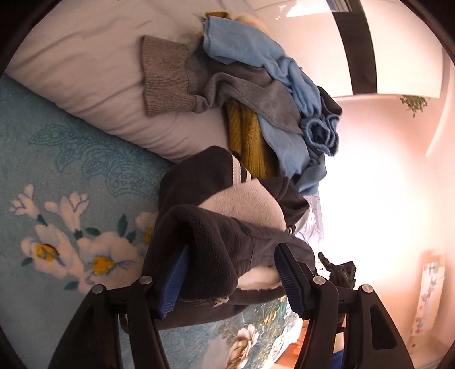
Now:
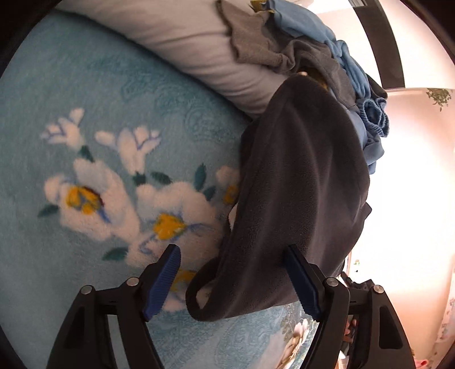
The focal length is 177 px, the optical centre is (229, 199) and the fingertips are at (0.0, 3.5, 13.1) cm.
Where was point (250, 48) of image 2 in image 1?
[162, 98]
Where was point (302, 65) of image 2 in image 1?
[227, 97]
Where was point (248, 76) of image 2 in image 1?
[160, 127]
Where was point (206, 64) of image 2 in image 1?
[119, 125]
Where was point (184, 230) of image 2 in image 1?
[114, 266]
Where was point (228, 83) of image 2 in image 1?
[140, 138]
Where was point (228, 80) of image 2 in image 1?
[140, 136]
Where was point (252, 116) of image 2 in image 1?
[172, 160]
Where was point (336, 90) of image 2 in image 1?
[269, 118]
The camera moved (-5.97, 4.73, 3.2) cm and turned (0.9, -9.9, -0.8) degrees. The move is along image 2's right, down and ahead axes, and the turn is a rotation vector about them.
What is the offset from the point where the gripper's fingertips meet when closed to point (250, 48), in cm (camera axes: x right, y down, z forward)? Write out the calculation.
Same point in image 1: (162, 98)
Lens distortion: too large to triangulate
Depth by eye ≈ 12.0 cm
Right of the camera ≈ 2.0 cm
Down from the camera ≈ -14.2 cm
Offset = (right, down, depth) - fingertips = (2.0, -14.2, 12.0) - (0.0, 3.5, 13.1) = (2.0, -17.7, -1.1) cm
Between the fingers? no
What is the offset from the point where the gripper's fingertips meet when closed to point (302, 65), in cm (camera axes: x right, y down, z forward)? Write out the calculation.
Same point in image 1: (227, 97)
Lens distortion: too large to triangulate
Depth by eye ≈ 16.0 cm
Right of the camera ≈ 9.3 cm
Down from the camera ≈ -17.0 cm
Offset = (right, down, depth) - fingertips = (9.3, -17.0, 16.0) - (0.0, 3.5, 13.1) = (9.3, -20.5, 2.9) cm
Between the fingers? no
